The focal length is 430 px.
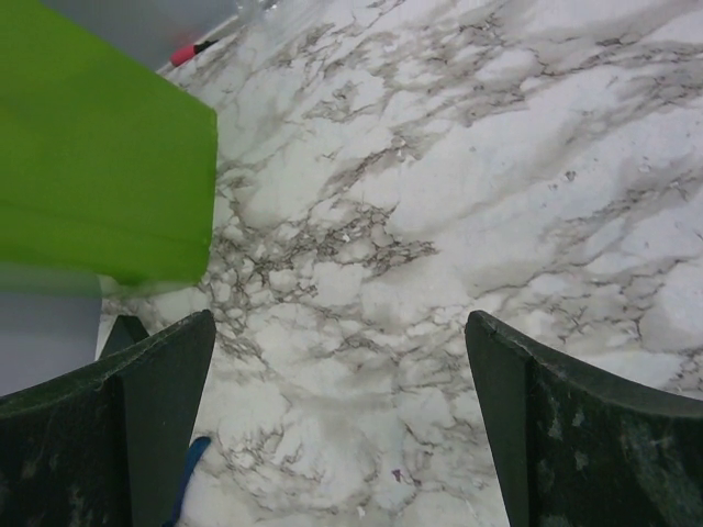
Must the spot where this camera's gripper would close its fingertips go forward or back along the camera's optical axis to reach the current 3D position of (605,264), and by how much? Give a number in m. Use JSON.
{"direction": "forward", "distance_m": 0.113}

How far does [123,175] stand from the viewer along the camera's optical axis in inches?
16.63

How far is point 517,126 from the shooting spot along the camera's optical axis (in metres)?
0.310

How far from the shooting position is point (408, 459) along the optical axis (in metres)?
0.316

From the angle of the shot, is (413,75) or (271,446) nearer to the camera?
(413,75)

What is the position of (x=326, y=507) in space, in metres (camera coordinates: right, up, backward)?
(-0.023, -0.198, -0.351)

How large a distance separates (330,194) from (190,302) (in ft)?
0.751

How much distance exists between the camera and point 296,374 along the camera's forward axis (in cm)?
39.4

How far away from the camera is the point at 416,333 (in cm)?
32.9

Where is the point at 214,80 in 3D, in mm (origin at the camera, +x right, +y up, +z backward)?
(-185, 246, -565)

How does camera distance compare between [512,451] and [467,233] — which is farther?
[467,233]

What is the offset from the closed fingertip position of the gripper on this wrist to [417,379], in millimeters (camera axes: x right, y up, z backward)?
(53, -65, -173)

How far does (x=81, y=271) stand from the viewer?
404 mm

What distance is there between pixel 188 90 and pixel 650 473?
667 mm

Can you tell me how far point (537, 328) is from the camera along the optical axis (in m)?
0.279

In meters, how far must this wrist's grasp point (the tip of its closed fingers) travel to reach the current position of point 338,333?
0.227

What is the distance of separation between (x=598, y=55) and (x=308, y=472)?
0.387 metres

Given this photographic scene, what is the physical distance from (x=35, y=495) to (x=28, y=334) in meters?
0.678

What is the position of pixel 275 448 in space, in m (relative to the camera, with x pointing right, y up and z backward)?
(-0.073, -0.167, -0.394)

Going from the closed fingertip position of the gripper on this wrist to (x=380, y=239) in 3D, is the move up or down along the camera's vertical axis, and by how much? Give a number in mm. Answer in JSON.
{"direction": "up", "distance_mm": 42}

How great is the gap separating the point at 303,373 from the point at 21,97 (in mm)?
335

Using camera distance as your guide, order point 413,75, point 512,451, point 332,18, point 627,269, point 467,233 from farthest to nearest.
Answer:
point 332,18, point 413,75, point 467,233, point 627,269, point 512,451

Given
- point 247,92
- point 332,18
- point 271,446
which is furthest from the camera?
point 247,92

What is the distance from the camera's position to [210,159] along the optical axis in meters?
0.519

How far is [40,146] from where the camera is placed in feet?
1.187
